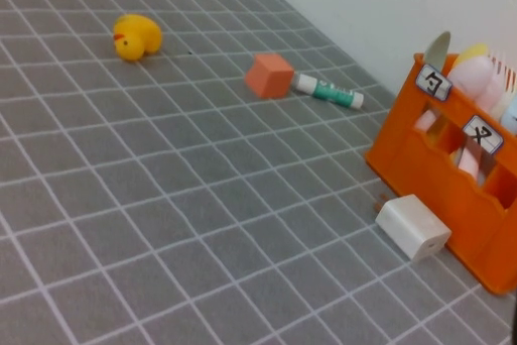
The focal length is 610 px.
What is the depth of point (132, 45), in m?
0.62
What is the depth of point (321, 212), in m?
0.56
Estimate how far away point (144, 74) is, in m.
0.62
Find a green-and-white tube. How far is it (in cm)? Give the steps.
Location: (324, 90)
Edge pixels: (294, 80), (361, 103)
Size in the image = √((361 − 294)² + (103 − 80)²) = 71 px
Actual size ≈ 8.8 cm
Distance = focal length × actual size / size in the image = 610 × 8.8 / 71 = 75.6 cm
